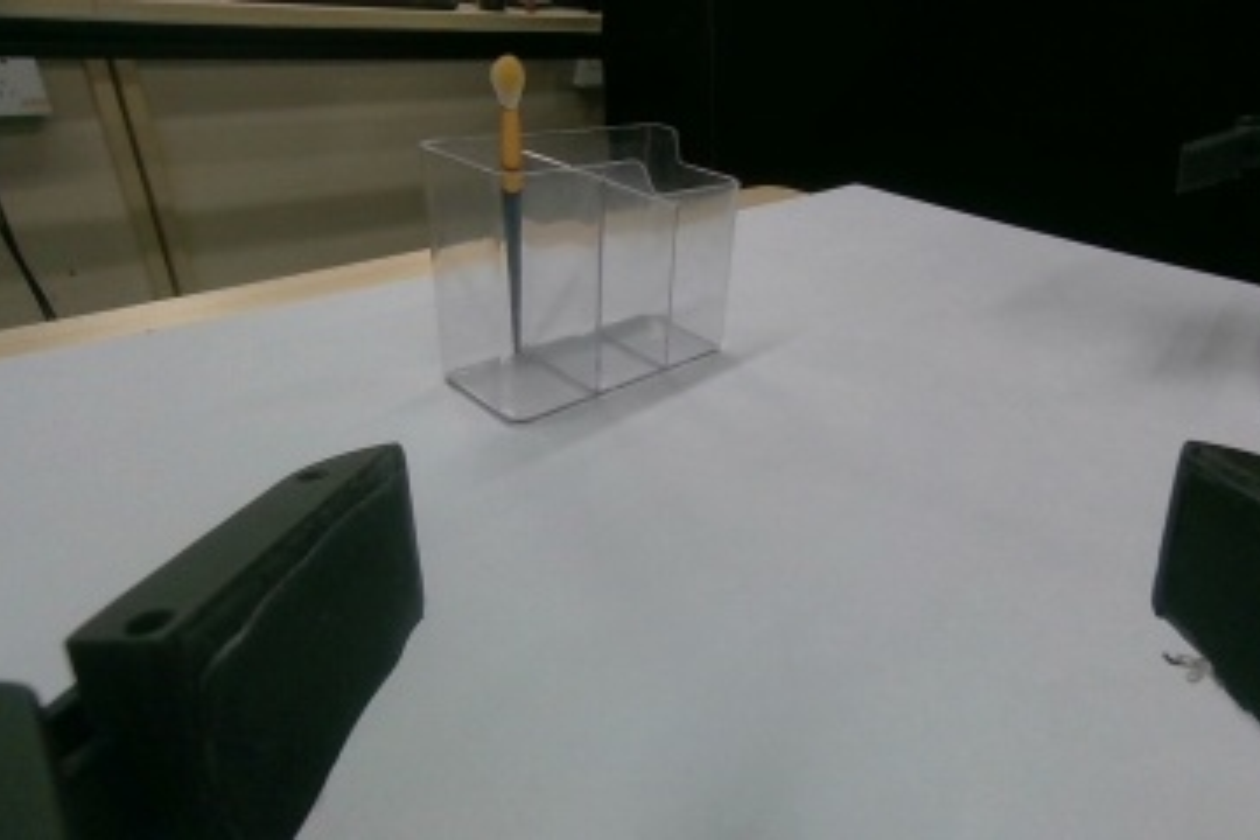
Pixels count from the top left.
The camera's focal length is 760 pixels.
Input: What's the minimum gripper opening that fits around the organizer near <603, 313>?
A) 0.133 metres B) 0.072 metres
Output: A) 0.133 metres
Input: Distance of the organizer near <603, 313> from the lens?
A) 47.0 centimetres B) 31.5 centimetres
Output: B) 31.5 centimetres
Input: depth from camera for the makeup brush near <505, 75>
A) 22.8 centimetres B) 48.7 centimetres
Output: A) 22.8 centimetres
